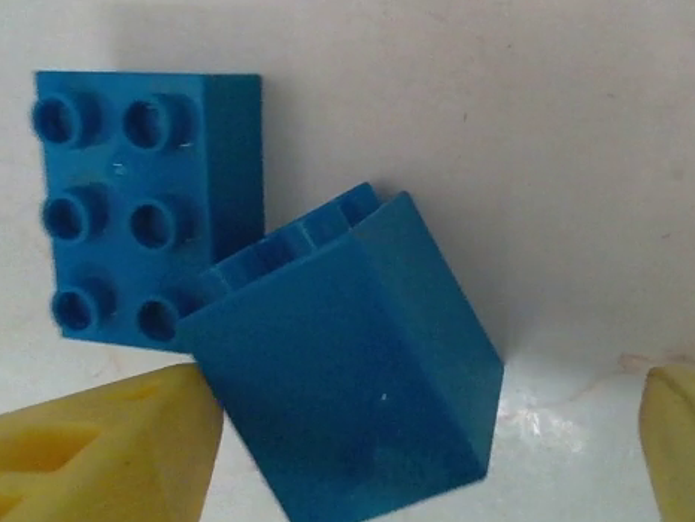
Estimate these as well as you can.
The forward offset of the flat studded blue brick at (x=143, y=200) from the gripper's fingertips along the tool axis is 1.2 centimeters.
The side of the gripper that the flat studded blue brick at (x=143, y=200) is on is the left.
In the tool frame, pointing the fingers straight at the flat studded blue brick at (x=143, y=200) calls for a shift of 4.6 centimeters left and 2.9 centimeters up.
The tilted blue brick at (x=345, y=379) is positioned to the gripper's left.
